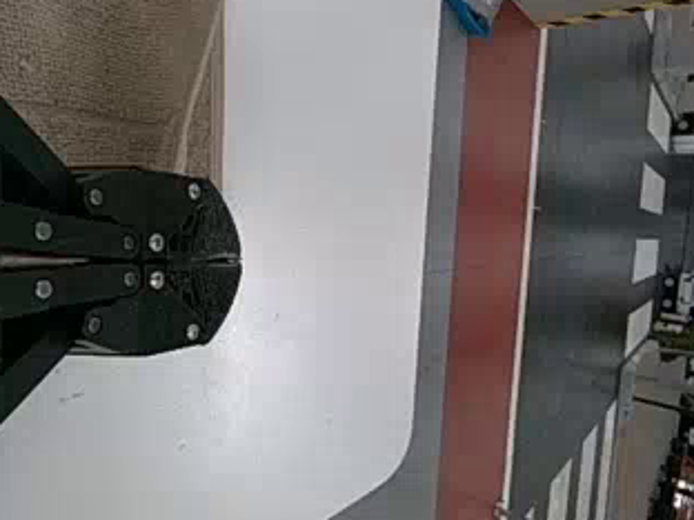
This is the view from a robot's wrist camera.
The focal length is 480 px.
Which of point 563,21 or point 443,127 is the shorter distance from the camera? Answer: Point 443,127.
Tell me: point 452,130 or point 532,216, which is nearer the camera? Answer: Point 452,130.
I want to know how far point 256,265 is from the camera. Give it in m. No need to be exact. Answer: 0.3m.
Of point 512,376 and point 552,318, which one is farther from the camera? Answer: Point 552,318.
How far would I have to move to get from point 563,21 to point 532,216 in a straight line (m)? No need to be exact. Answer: 1.1m.
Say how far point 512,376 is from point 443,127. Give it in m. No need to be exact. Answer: 1.7m.
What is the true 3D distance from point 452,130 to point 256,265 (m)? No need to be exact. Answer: 1.9m.
